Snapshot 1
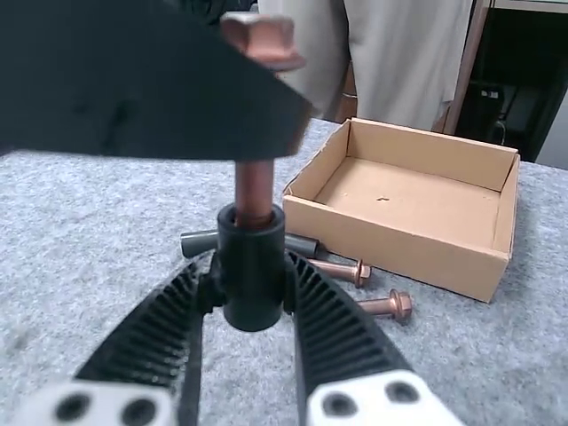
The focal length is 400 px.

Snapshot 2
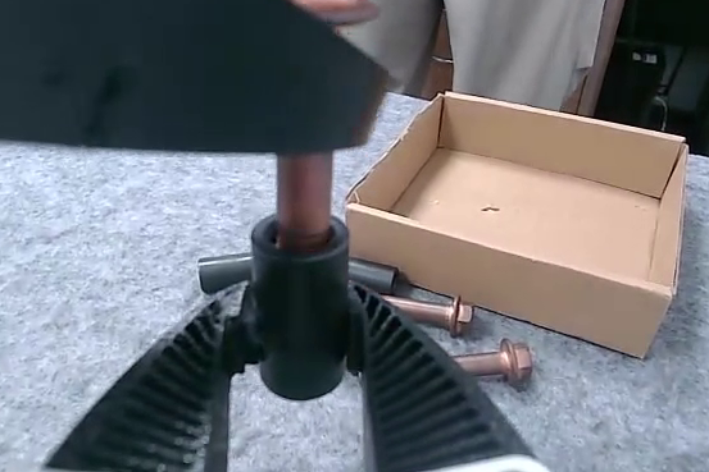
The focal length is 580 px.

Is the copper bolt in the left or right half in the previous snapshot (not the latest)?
right
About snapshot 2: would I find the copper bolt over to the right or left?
right
